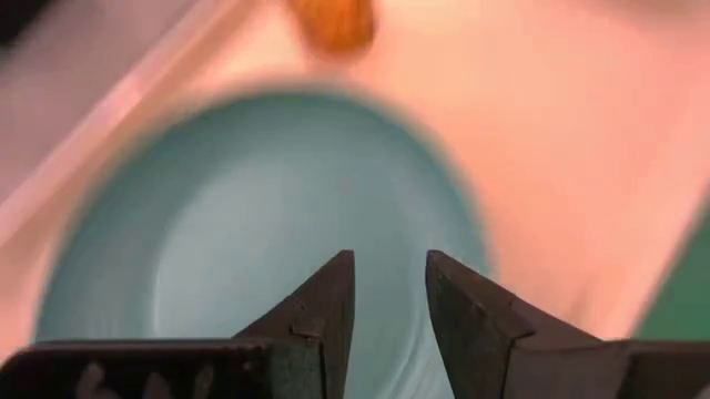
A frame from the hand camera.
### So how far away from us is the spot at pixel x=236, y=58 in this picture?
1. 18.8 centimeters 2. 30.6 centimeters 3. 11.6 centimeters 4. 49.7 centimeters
2. 30.6 centimeters

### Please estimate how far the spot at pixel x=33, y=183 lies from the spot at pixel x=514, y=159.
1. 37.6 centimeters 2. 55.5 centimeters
1. 37.6 centimeters

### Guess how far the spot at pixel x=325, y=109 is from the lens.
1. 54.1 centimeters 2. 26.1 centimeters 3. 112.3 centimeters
2. 26.1 centimeters

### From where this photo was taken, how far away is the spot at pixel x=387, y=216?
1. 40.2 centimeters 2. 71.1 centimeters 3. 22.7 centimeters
3. 22.7 centimeters

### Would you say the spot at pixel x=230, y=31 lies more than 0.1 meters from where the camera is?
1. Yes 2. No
1. Yes

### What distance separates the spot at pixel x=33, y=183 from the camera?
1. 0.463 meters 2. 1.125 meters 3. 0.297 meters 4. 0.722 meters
3. 0.297 meters

